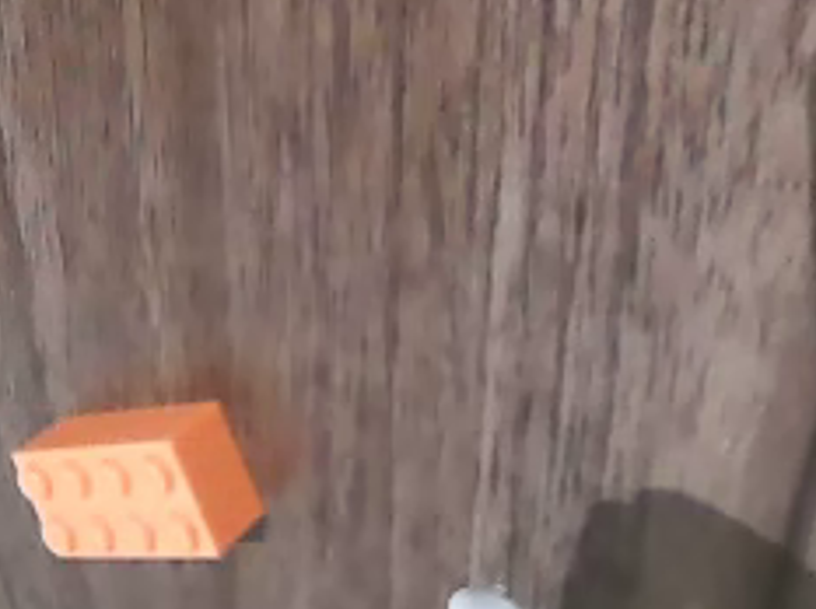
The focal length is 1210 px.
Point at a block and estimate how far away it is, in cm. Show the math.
Position in the image: (127, 481)
Edge pixels: (130, 409), (145, 559)
Size in pixels = √((145 - 130)² + (559 - 409)²) = 151 px
True size ≈ 2.0 cm
Distance from the camera = focal length × true size / size in pixels = 1210 × 2.0 / 151 = 16.0 cm
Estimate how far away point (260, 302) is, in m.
0.154
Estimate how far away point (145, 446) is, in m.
0.160
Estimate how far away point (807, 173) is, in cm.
10.8
